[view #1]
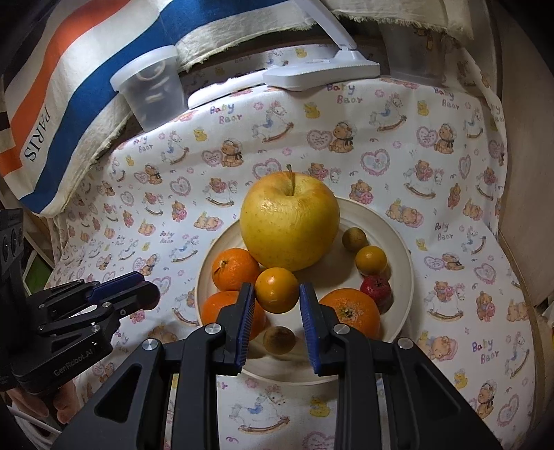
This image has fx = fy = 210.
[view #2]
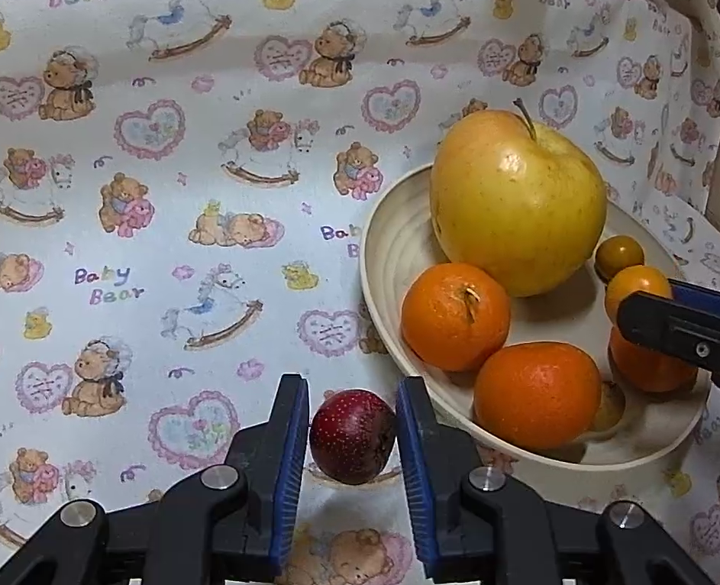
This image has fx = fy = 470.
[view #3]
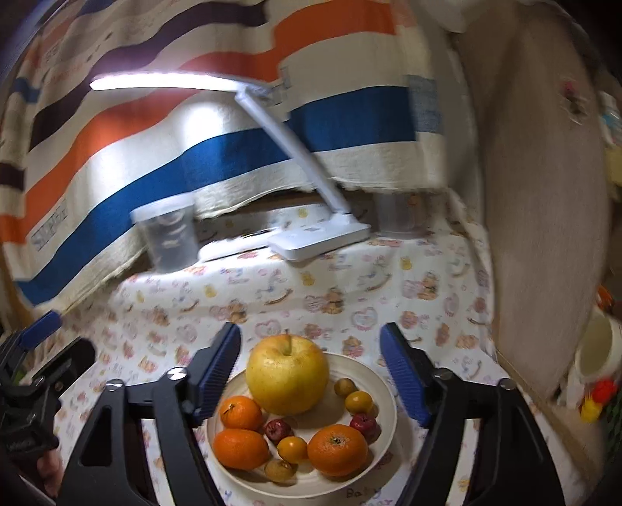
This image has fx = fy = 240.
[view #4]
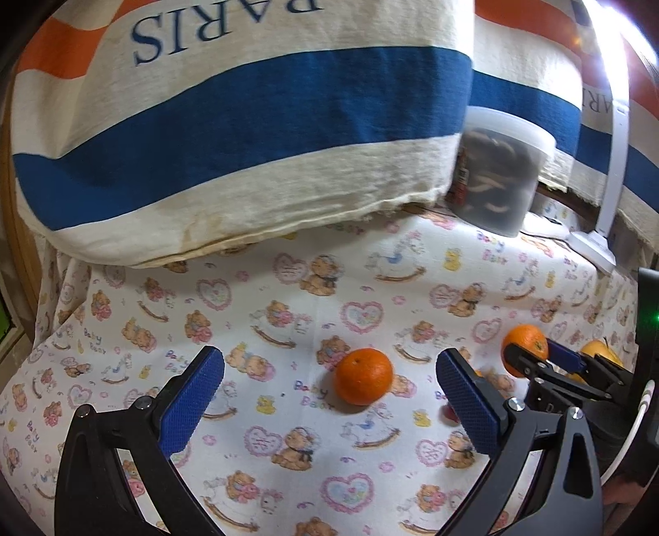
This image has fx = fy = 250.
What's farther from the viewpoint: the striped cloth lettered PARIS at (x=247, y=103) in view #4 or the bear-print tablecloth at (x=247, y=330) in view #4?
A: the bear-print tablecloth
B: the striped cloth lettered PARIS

A: the bear-print tablecloth

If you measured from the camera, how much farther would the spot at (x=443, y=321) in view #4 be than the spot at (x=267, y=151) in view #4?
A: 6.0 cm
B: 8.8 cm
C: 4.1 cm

B: 8.8 cm

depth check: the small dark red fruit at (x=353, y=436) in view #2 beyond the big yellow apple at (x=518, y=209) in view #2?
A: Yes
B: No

B: No

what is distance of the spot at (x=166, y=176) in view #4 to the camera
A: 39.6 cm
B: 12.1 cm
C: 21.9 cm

B: 12.1 cm

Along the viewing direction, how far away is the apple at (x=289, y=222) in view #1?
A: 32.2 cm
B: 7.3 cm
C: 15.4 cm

C: 15.4 cm

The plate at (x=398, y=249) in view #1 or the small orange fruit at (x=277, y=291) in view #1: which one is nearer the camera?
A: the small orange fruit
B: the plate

A: the small orange fruit

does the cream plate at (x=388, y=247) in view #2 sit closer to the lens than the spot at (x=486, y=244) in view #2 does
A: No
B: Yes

A: No

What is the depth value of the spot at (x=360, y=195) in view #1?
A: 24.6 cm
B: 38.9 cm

A: 24.6 cm

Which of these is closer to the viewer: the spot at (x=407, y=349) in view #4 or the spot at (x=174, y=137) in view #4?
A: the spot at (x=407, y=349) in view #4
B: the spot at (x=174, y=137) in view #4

B: the spot at (x=174, y=137) in view #4

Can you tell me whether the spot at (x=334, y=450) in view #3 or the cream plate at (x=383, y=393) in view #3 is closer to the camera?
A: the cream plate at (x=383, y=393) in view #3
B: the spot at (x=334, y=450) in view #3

B: the spot at (x=334, y=450) in view #3

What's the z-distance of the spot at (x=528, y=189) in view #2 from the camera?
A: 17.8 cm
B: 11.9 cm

A: 17.8 cm

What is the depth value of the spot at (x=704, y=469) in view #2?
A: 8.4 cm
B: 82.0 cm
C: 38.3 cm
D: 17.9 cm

D: 17.9 cm

